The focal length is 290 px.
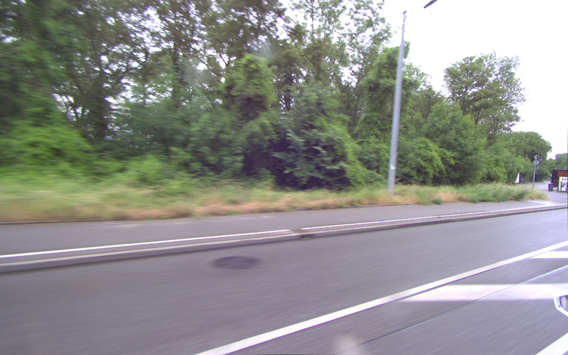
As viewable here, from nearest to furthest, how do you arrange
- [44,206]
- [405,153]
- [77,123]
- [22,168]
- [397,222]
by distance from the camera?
[44,206]
[397,222]
[22,168]
[77,123]
[405,153]

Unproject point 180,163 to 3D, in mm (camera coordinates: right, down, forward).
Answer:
(-4626, -673, 12769)

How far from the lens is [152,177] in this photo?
11.0m

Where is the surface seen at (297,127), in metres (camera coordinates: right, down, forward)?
(0.60, -2.60, 15.02)

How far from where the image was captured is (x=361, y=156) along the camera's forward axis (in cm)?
2078

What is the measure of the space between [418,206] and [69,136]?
15.2 m

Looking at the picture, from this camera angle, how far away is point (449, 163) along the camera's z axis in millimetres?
26053

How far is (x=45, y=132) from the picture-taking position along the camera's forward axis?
11312 millimetres

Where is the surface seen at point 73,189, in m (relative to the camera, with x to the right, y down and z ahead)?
(-6.59, 0.28, 9.04)

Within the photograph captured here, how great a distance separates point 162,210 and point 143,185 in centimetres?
299

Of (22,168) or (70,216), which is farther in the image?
(22,168)

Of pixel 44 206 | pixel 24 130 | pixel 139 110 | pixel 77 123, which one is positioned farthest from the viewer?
pixel 77 123

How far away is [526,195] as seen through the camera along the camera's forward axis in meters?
23.0

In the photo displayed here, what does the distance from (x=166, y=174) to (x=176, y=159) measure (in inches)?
37.6

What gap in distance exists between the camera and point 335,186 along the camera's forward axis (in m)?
14.7

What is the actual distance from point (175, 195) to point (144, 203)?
64.9 inches

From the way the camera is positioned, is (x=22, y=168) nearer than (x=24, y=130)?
Yes

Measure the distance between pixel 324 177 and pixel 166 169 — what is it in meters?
7.09

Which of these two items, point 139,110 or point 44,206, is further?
point 139,110

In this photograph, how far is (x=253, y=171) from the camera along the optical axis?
15.1m

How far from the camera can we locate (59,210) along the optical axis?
7104 millimetres

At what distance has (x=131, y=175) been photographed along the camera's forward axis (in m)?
10.3

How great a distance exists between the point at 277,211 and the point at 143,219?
4.13m
